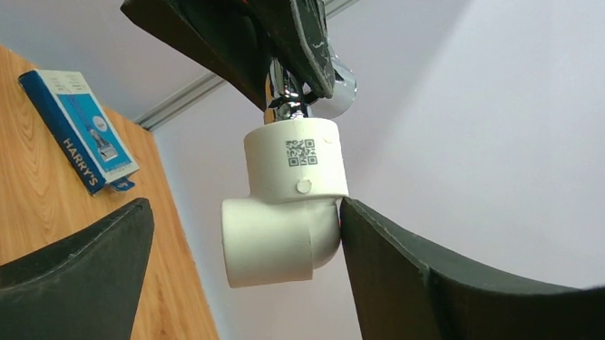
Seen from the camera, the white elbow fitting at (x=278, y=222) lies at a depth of 5 in.
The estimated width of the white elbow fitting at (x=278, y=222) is 2 in.
